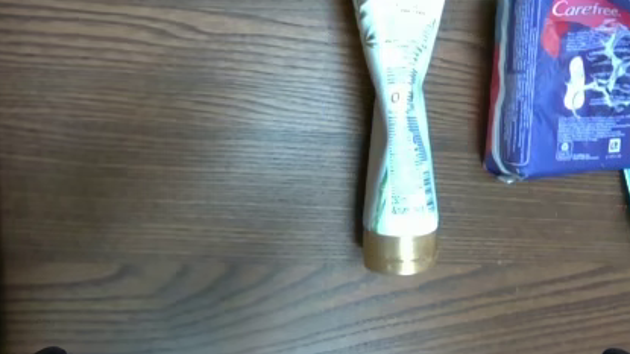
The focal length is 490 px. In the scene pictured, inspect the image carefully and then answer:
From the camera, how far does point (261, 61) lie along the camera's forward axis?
0.323 m

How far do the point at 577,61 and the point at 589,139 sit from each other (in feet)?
0.157

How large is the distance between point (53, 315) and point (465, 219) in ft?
0.939

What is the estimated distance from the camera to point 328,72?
1.083ft

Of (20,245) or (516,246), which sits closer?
(20,245)

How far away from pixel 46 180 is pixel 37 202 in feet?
0.051

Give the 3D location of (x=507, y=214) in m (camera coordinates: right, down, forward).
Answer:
(0.142, 0.028, 0.358)

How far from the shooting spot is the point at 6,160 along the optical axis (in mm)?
305

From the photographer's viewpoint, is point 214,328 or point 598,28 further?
point 214,328

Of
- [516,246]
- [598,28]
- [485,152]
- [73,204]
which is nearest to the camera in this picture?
[598,28]

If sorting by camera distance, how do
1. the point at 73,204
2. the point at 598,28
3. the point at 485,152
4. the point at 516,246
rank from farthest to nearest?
1. the point at 516,246
2. the point at 485,152
3. the point at 73,204
4. the point at 598,28

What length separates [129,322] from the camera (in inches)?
12.73

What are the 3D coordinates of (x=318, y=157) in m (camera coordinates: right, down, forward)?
(0.002, -0.013, 0.333)

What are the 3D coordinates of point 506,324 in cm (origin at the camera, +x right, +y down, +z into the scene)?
(14.5, 11.2, 36.5)

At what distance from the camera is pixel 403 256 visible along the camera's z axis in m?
0.297

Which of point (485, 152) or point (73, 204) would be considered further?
point (485, 152)

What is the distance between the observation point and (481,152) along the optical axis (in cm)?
35.0

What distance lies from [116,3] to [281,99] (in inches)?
4.54

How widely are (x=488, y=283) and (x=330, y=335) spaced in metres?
0.123

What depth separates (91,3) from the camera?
0.305 metres

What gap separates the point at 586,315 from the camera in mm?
375

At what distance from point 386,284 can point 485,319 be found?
8.3 cm

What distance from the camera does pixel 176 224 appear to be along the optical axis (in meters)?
0.323
